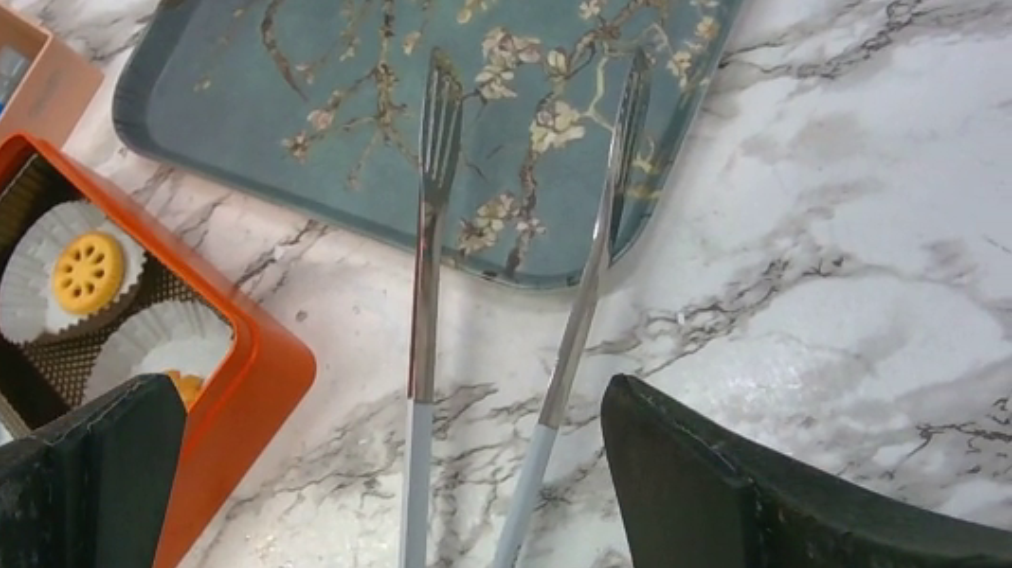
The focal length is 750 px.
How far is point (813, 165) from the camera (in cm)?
29.0
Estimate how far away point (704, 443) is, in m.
0.102
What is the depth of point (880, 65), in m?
0.292
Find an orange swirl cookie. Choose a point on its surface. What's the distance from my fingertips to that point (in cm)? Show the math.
Where the fingertips would meet: at (384, 398), depth: about 14.9 cm
Orange swirl cookie: at (90, 267), depth: about 38.9 cm
Forward = object depth - fingertip depth = 38.9 - 14.9 = 24.0 cm
Right of the fingertips: about -16.4 cm
Down from the fingertips: about -3.7 cm
Distance = sqrt(forward^2 + right^2 + down^2) = sqrt(24.0^2 + (-16.4)^2 + (-3.7)^2) = 29.3 cm
